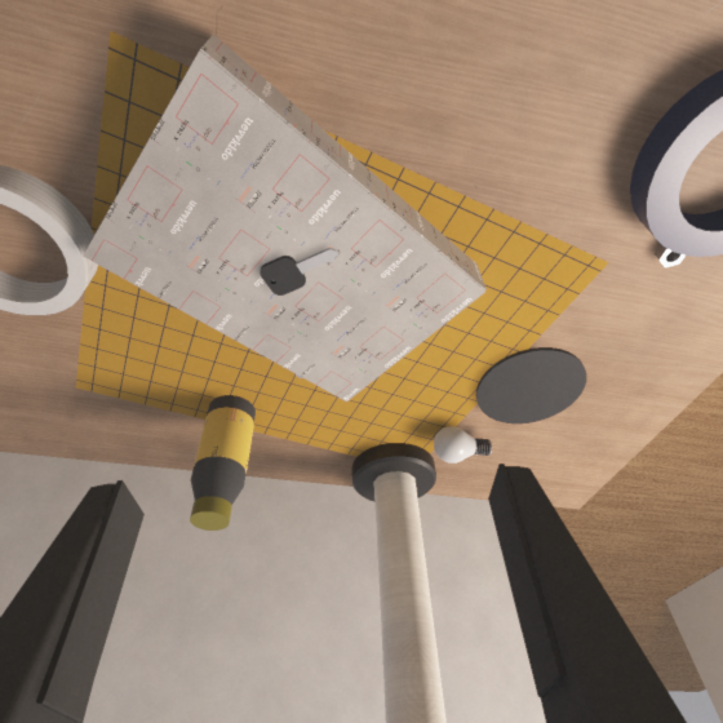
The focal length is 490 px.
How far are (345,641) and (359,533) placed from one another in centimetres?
15.2

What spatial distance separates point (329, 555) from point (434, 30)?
657mm

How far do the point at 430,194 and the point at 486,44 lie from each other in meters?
0.09

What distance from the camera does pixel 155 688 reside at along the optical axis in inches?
22.04

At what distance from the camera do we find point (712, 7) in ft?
0.83

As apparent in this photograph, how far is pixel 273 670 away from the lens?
1.966 ft

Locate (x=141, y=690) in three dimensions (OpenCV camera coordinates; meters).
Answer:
(-0.250, 0.373, 0.556)

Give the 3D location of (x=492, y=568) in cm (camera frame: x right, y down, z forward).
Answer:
(20.5, 32.4, 76.4)

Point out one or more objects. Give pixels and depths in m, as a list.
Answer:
- coaster (531,385): 0.443 m
- bottle (221,461): 0.394 m
- bulb (458,444): 0.461 m
- key (292,271): 0.313 m
- nut (668,258): 0.355 m
- book (269,203): 0.284 m

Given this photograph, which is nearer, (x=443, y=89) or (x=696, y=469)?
(x=443, y=89)

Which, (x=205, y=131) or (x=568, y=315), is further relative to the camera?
(x=568, y=315)

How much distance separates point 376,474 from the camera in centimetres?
50.6

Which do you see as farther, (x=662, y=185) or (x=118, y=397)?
(x=118, y=397)

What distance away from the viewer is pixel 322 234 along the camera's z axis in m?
0.30

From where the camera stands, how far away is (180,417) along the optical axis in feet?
1.52

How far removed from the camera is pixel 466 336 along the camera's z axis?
1.328 feet

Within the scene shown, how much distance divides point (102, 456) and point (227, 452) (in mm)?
188

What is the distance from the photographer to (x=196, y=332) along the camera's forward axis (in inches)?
15.45
